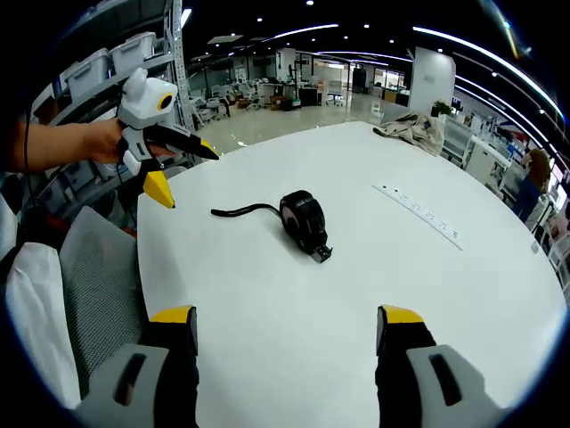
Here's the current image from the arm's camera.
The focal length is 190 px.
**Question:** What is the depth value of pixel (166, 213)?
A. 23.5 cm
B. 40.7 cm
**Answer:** B. 40.7 cm

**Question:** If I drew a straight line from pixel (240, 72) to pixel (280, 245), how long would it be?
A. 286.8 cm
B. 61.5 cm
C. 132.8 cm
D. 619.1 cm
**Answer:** D. 619.1 cm

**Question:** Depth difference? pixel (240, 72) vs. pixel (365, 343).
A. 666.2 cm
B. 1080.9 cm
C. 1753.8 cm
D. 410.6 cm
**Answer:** D. 410.6 cm

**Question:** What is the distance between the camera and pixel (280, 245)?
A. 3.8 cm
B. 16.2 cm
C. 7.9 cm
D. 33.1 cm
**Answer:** D. 33.1 cm

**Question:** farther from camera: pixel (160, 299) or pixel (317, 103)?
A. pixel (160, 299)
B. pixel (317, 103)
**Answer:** B. pixel (317, 103)

